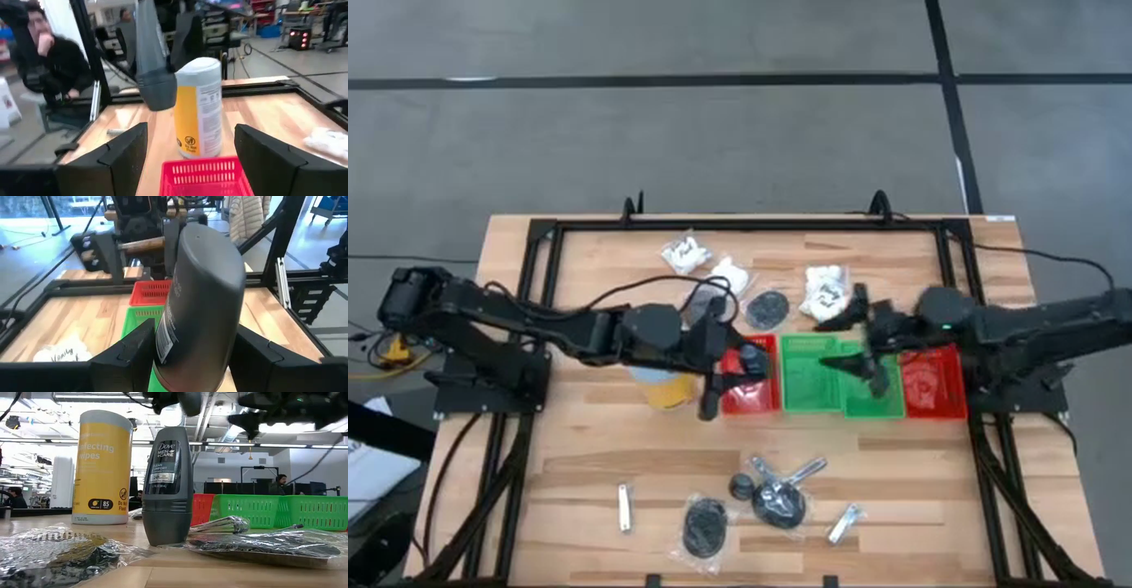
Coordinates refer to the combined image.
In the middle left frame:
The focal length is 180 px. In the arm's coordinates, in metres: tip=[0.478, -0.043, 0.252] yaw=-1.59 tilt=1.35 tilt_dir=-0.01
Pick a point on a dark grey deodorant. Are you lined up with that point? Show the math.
Dark grey deodorant: at (198, 299)
Going straight down, the gripper lands at: (191, 326)
Gap right in the picture ≈ 0.001 m
Gap up in the picture ≈ -0.030 m, after correcting for the viewing angle (in raw pixels, the point is above the landing spot)
Picture right, in the arm's axes = (cos(yaw), sin(yaw)) = (cos(-1.59), sin(-1.59)) = (-0.019, -1.000)
Picture up, in the arm's axes = (-sin(yaw), cos(yaw)) = (1.000, -0.019)
Move = gap right × picture right + gap up × picture up = 0.001 × (-0.019, -1.000) + (-0.030) × (1.000, -0.019) = (-0.030, 0.000) m
New position = tip + move = (0.478, -0.043) + (-0.030, 0.000) = (0.448, -0.043) m
Length of the move = √((-0.030)² + 0.000²) = 0.030 m
Lined up (within 0.02 m)? 0.030 ≥ 0.02, so no
